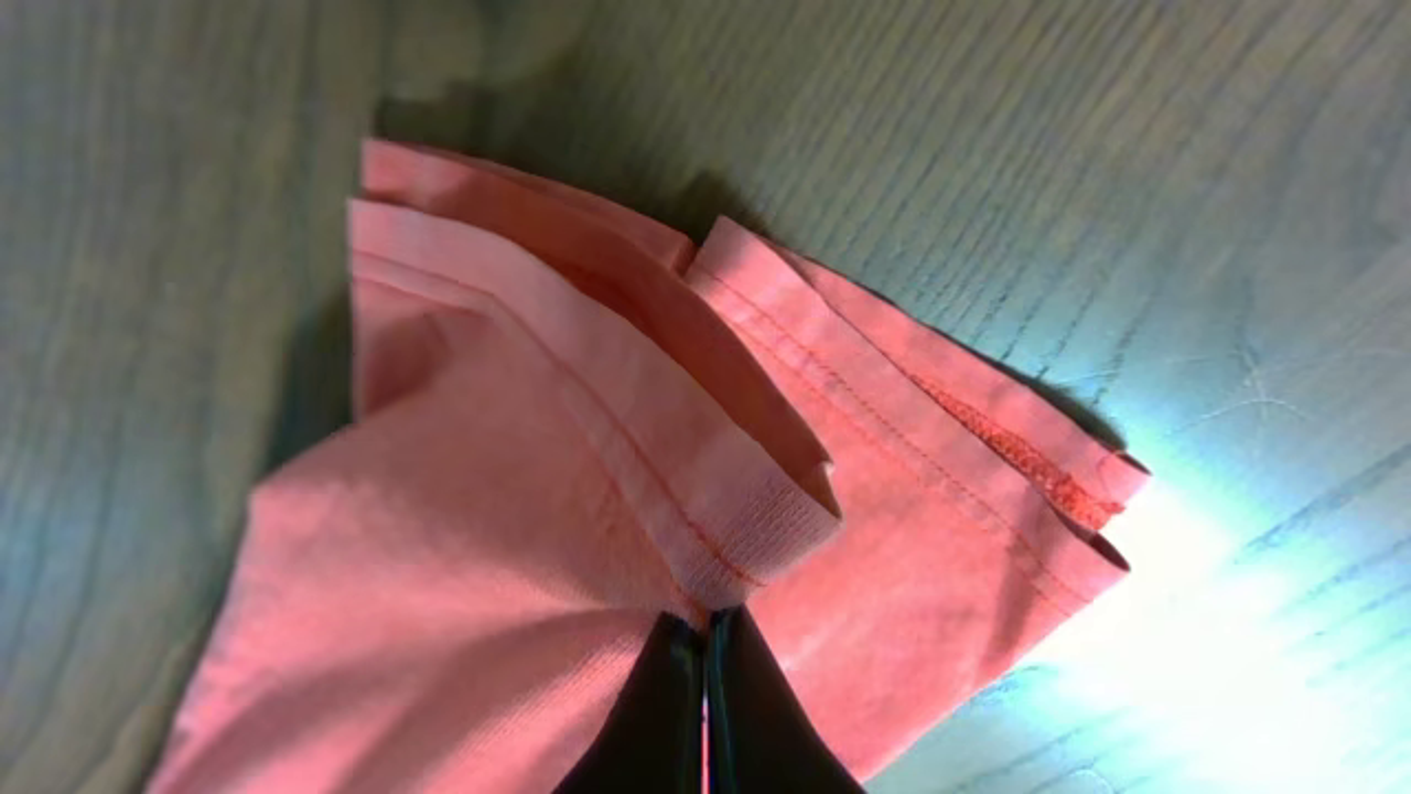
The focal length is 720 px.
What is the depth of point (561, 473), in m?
0.171
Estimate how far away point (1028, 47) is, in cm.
15.4
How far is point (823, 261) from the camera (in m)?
0.176
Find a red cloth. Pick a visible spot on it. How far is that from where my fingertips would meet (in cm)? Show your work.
Where the fingertips would meet: at (697, 656), depth ≈ 9.5 cm
Red cloth: at (536, 517), depth ≈ 17.7 cm
Forward = object depth − fingertip depth = 17.7 − 9.5 = 8.2 cm
Right of the fingertips ≈ -4.0 cm
Down from the fingertips ≈ -0.4 cm
Straight-line distance = √(forward² + right² + down²) = √(8.2² + (-4.0)² + (-0.4)²) = 9.1 cm
